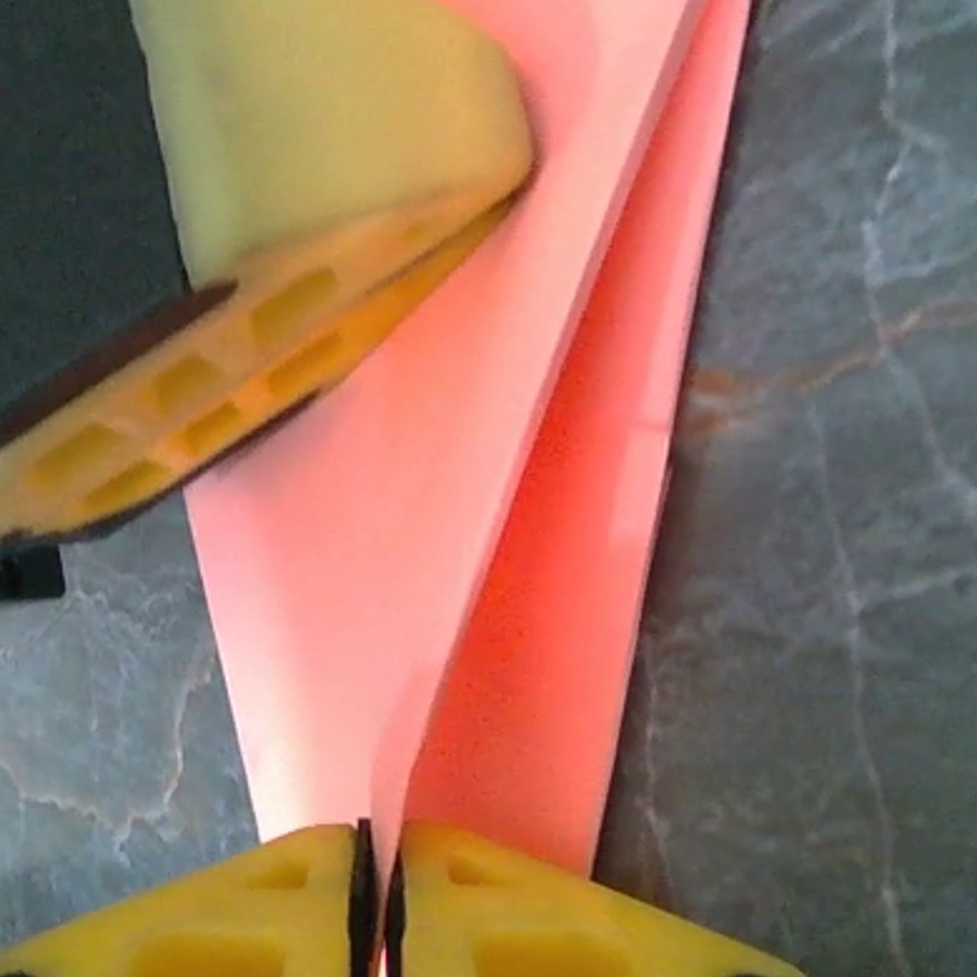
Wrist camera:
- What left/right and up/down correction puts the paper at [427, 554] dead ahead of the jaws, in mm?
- right 5 mm, then up 21 mm
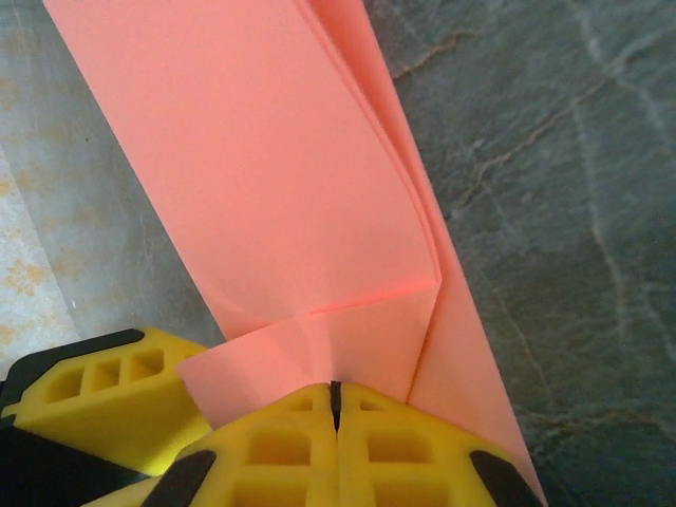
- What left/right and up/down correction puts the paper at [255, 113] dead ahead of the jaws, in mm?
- left 18 mm, then up 61 mm
